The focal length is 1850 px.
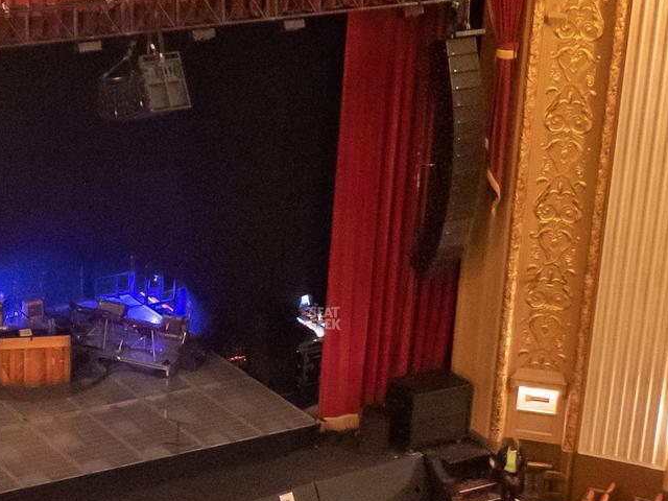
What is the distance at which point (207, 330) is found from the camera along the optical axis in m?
17.6

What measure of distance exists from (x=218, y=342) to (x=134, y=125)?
226 cm

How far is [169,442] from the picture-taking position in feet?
50.9

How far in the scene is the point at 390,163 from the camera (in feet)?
52.9

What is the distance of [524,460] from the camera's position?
16308 mm

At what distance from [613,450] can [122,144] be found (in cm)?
507

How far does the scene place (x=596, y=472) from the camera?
1622 centimetres

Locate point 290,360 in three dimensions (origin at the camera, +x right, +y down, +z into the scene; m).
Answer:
(-0.41, 1.02, 17.15)

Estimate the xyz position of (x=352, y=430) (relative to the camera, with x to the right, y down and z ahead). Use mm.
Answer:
(150, 1592, 16477)

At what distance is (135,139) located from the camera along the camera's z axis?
1684 centimetres

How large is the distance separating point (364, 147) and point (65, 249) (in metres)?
3.18

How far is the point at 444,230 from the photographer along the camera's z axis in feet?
52.1

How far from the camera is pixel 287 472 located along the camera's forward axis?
1569cm

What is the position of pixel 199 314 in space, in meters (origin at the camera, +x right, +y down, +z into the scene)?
(-1.28, 0.61, 17.60)

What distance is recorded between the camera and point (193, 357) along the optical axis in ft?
56.8
